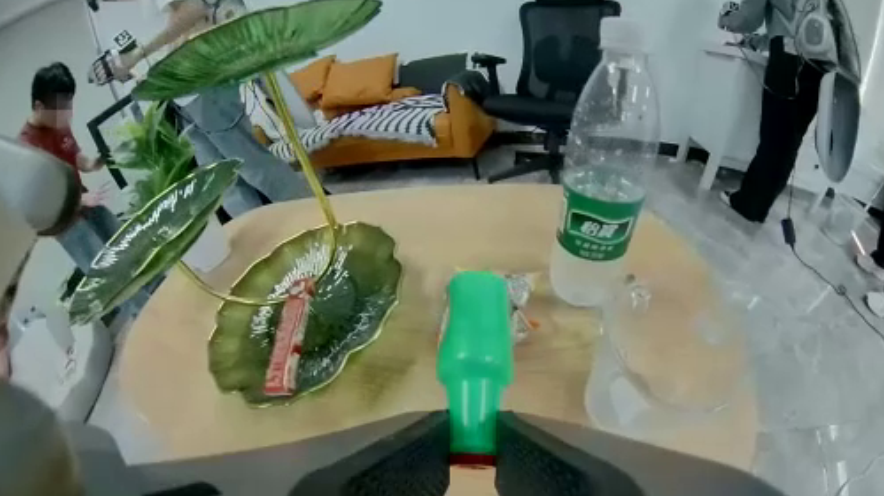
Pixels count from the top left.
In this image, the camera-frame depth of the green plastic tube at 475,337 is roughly 12.0 cm.
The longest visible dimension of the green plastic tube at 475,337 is 9.0 cm.
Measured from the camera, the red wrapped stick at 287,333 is 21.2 cm away.
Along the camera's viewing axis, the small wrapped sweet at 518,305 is 22.7 cm out.
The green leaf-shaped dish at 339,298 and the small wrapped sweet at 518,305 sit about 20.3 cm from each other.
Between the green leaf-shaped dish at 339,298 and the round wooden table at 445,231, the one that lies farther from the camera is the round wooden table.
